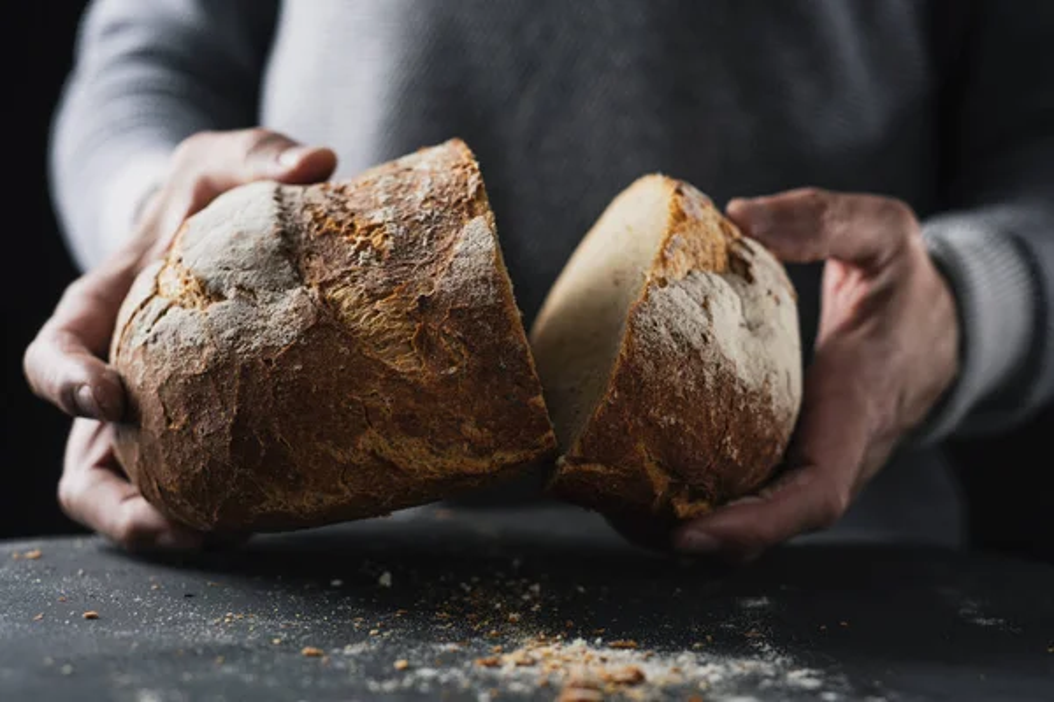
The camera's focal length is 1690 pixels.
I want to know how far the rustic round loaf at column 329, row 351 is from the smaller bread half at column 668, row 358. Roughly is fine.
121 mm
Can I get the width of the rustic round loaf at column 329, row 351? Roughly is fine.
146 mm
Is the smaller bread half at column 668, row 358's width bigger than 70 mm? Return a boolean.
true
Estimate the distance between the camera and the smaller bread half at column 668, row 358. Roughly is fine.
604 mm
Which is the far one, the ribbed sweater cuff at column 981, row 320 or the rustic round loaf at column 329, row 351?
the ribbed sweater cuff
